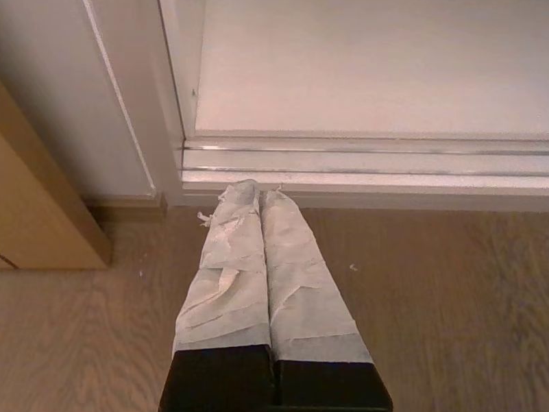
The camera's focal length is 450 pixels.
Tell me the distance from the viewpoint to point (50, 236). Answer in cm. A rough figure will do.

Somewhere near 58 centimeters.

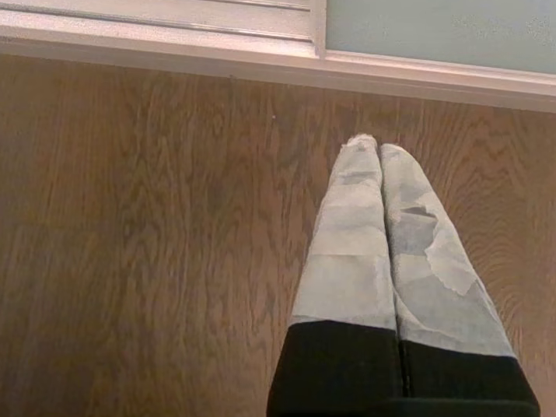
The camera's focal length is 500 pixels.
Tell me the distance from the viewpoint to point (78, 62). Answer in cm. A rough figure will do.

Somewhere near 70 centimeters.

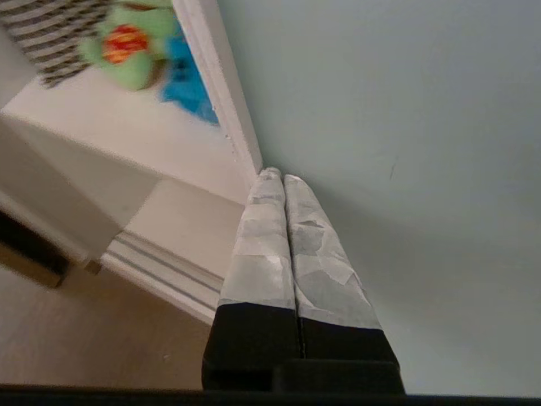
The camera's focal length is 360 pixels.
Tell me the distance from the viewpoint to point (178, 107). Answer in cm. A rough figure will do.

Somewhere near 52 centimeters.

